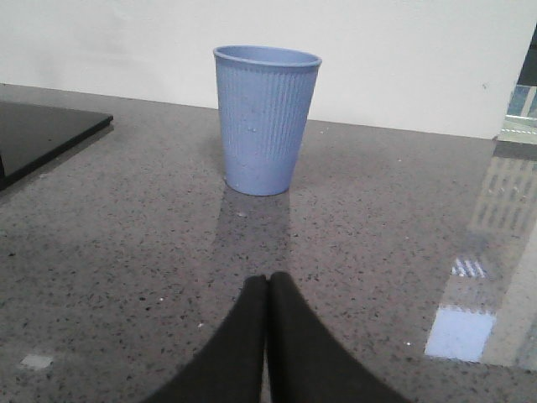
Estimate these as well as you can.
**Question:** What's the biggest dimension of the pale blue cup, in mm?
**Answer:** My estimate is 126 millimetres.

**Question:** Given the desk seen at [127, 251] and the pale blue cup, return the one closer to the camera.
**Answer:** The nearer one is the desk.

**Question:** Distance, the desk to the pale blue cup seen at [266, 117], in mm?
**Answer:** 130 millimetres or so.

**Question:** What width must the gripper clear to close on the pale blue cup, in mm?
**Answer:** The pale blue cup: about 66 millimetres.

